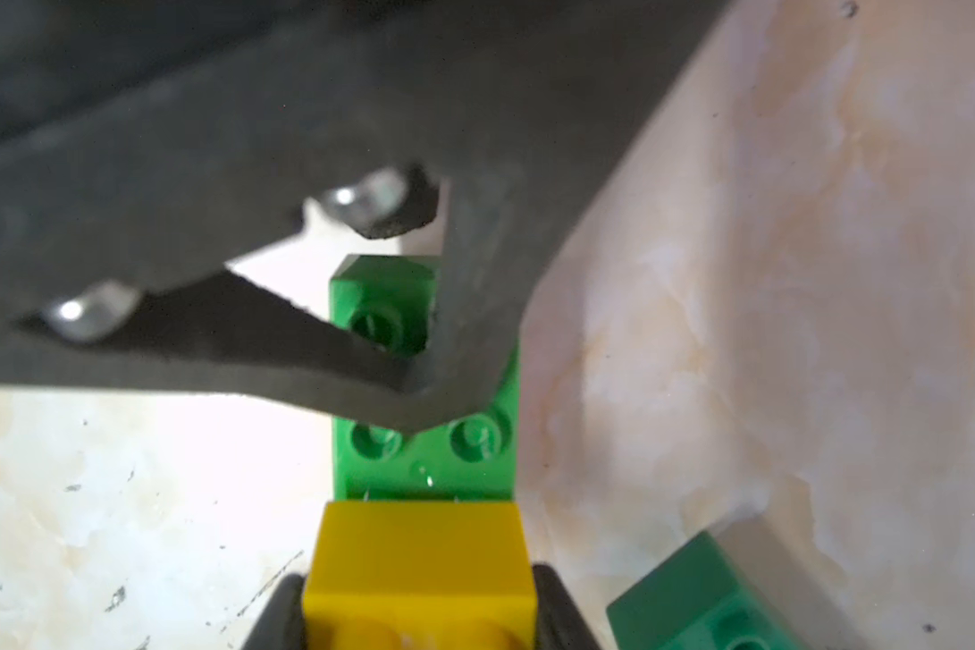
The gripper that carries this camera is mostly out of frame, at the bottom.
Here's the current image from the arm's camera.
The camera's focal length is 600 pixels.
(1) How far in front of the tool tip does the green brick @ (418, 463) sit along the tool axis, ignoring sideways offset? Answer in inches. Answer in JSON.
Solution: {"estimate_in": 0.5}
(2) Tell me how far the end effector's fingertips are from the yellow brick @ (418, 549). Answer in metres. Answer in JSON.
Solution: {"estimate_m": 0.014}
